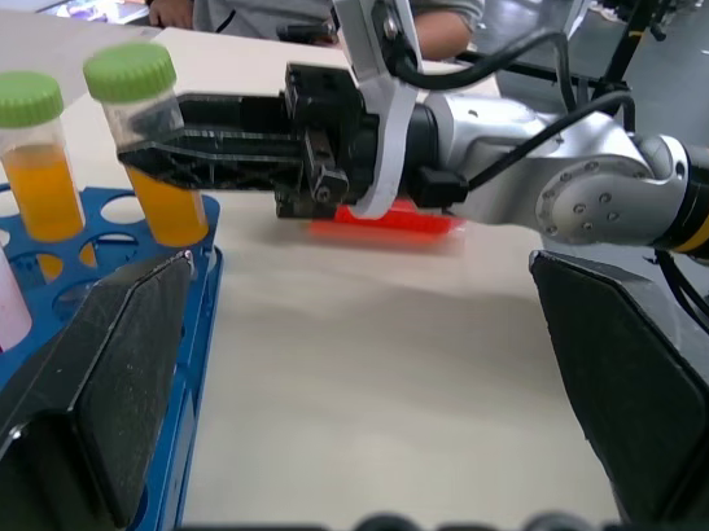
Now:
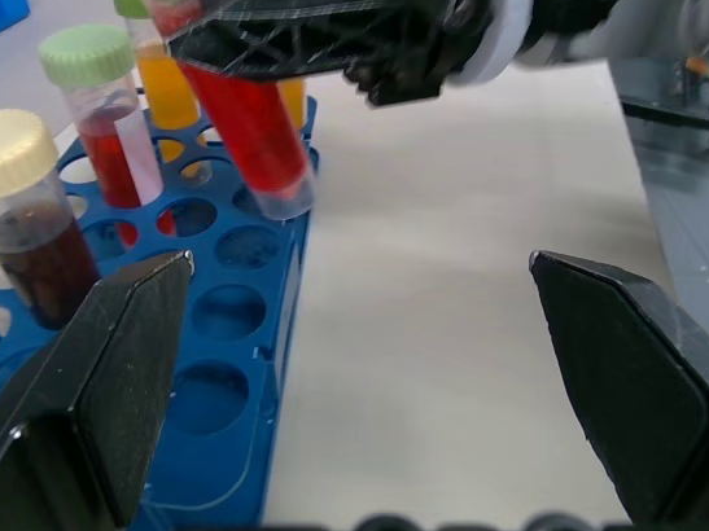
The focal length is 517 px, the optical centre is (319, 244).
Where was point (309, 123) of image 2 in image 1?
[210, 232]
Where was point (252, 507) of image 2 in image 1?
out of view
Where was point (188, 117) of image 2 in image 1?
[71, 226]
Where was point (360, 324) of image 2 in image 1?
[265, 472]
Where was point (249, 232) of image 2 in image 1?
hidden
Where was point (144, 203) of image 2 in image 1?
[7, 346]
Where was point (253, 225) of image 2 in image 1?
hidden
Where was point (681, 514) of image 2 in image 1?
on the gripper
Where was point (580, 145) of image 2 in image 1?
[491, 239]
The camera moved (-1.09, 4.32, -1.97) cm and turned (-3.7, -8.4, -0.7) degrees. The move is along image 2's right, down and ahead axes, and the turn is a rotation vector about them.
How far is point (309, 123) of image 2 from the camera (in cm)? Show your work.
Match in image 1: (210, 232)
Lens distortion: small
Without the rotation = (210, 232) rotated by (3.7, 8.4, 0.7) degrees = (287, 198)
Shift in y = 198 - 123 = 75 px
Pixels from centre = 198 - 244 = -46 px
Depth = (focal length * move down - pixels from centre * move ahead) / shift = (517 * 4.32 - (-46) * (-1.97)) / 75 = (2233.44 - 90.62) / 75 = 2142.82 / 75 = 28.6 cm
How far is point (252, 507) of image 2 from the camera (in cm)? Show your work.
Match in image 1: out of view, so can't triangulate
Depth by eye ~ 17.4 cm
